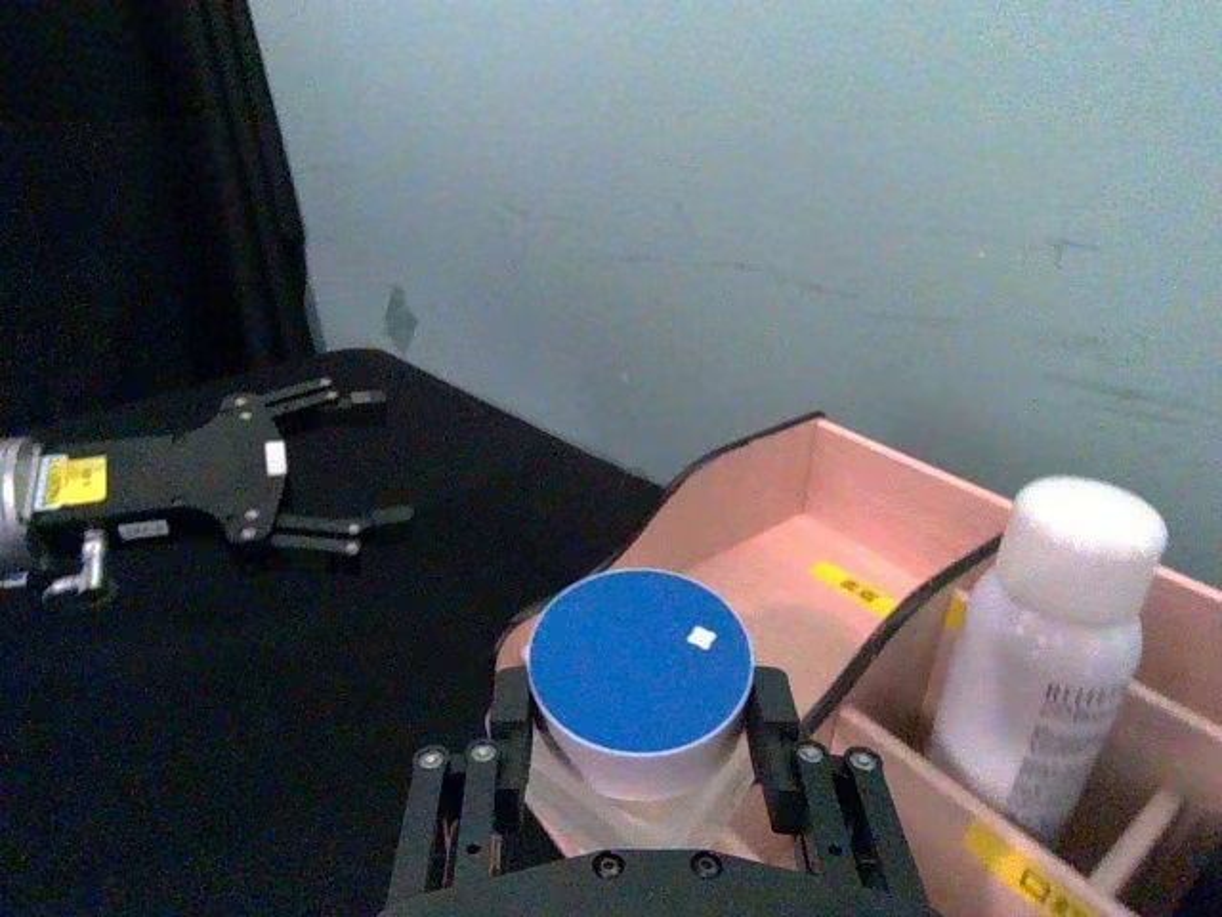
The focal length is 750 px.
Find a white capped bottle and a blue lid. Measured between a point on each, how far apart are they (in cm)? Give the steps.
White capped bottle: pixel (1047, 652), depth ≈ 19.6 cm
Blue lid: pixel (636, 671), depth ≈ 15.1 cm
Gap in the image plane ≈ 11.0 cm
Depth gap = 19.6 - 15.1 = 4.5 cm
Straight-line distance = √(gap in the image plane² + depth gap²) = √(11.0² + 4.5²) = 11.9 cm
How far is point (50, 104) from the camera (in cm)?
74.2
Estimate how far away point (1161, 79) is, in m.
0.28
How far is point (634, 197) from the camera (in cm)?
50.0
